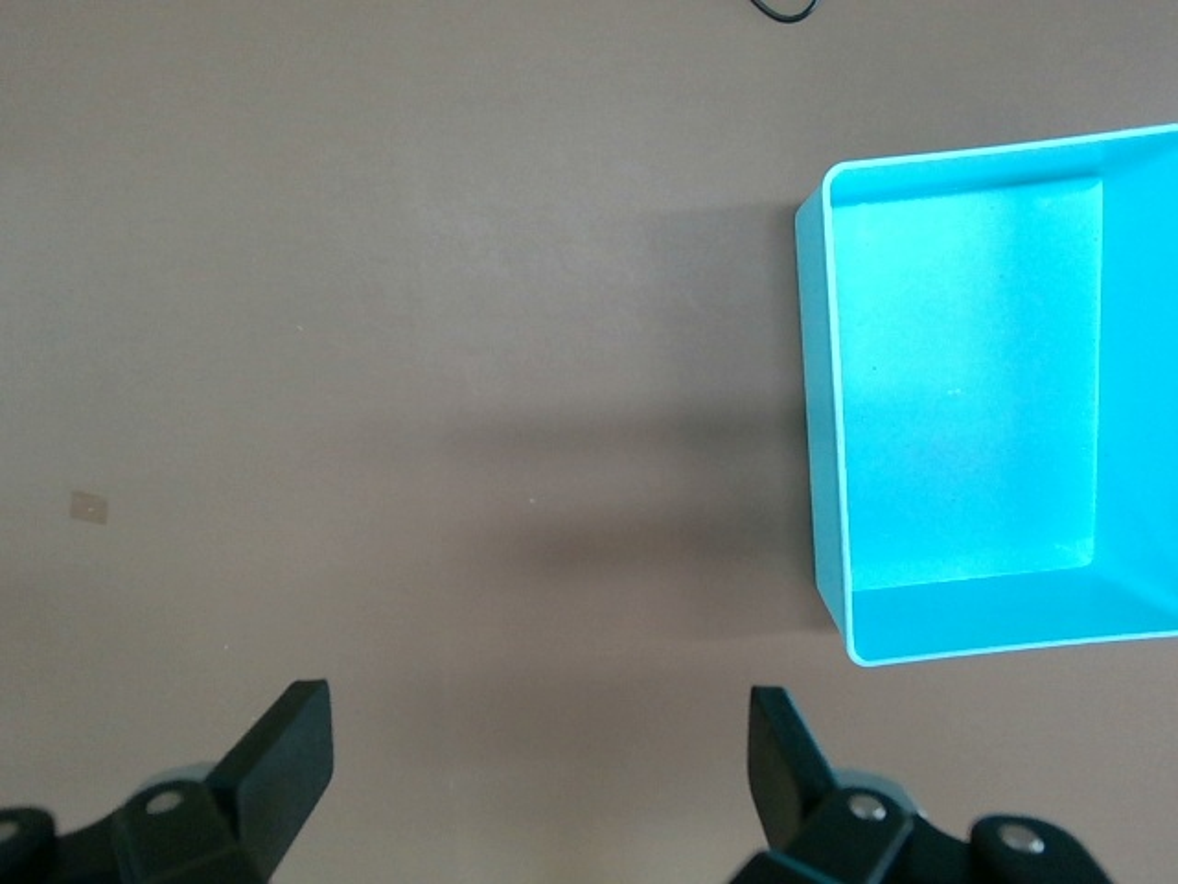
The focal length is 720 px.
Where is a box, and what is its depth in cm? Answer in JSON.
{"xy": [994, 417], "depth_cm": 54.1}
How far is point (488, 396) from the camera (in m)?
0.544
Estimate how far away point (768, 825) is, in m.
0.130
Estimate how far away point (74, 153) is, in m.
0.516
